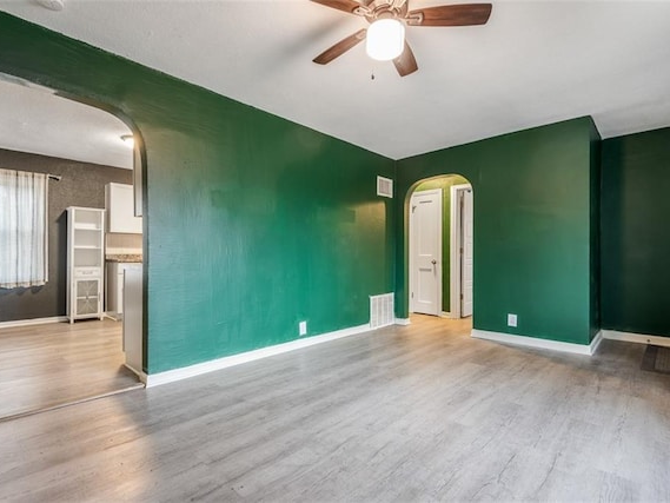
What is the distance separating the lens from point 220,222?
2997 millimetres

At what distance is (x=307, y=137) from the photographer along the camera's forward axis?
3.78 metres

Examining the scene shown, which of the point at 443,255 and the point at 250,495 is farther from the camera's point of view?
the point at 443,255

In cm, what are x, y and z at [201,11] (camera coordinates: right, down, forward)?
(-79, -143, 198)

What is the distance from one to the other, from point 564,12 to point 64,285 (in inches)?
263

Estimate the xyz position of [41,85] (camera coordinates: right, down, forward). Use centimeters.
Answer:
(-190, -107, 214)

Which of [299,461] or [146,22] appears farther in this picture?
[146,22]

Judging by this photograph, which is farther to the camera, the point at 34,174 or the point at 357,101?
the point at 34,174

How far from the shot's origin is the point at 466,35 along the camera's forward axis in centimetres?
218

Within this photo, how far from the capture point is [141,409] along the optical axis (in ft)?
7.18

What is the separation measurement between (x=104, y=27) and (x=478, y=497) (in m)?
3.29

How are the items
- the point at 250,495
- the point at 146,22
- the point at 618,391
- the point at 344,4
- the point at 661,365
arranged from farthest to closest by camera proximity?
the point at 661,365 > the point at 618,391 > the point at 146,22 > the point at 344,4 > the point at 250,495

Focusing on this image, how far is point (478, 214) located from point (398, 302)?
1.67 metres

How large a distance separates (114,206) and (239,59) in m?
4.23

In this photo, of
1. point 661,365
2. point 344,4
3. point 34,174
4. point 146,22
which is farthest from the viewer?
point 34,174

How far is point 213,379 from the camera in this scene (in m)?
2.70

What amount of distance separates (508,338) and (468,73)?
2.92 meters

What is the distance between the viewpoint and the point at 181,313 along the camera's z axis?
107 inches

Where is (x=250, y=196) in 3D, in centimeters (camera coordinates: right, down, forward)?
(-82, -54, 322)

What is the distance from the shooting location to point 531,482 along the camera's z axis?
1514 mm

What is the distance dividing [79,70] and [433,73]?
8.36 ft

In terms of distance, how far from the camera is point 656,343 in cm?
385

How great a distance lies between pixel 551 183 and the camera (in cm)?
366
